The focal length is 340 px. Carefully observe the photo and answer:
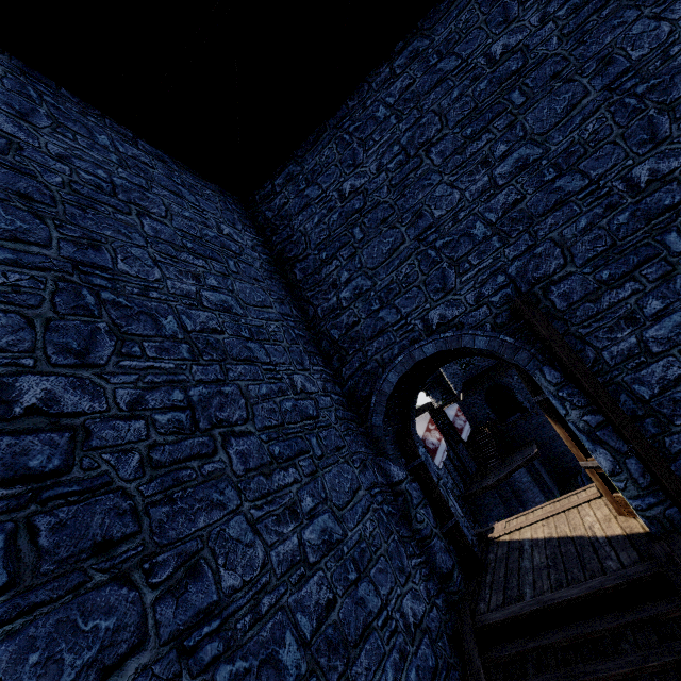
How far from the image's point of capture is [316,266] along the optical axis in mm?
7496

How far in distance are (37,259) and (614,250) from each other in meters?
7.13

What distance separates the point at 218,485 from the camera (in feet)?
10.9

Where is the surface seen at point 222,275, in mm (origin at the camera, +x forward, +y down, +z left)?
(5703, -1096, 1969)

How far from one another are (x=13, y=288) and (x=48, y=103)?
359cm

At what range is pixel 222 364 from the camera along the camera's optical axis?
14.4 feet

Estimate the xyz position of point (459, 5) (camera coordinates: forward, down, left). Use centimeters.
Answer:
(656, -645, -229)

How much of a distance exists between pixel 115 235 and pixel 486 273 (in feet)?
18.1

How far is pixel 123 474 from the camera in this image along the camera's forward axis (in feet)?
8.88

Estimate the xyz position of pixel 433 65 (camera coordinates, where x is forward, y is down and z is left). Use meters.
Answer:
(6.68, -5.39, -1.83)

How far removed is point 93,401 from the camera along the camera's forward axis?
9.33ft

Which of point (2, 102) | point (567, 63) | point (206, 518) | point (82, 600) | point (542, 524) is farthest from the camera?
point (542, 524)

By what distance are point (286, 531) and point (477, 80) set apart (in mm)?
7915

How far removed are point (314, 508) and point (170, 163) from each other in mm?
6697

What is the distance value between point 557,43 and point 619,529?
776cm

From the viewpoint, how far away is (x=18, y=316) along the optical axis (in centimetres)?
277

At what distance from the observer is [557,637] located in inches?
153

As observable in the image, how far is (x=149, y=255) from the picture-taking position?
4.50 m

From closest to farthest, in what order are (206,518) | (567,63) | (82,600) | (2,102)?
1. (82,600)
2. (206,518)
3. (2,102)
4. (567,63)

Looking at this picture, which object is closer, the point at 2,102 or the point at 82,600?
the point at 82,600

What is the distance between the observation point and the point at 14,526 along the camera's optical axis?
6.74 feet

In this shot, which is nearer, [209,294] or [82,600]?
[82,600]
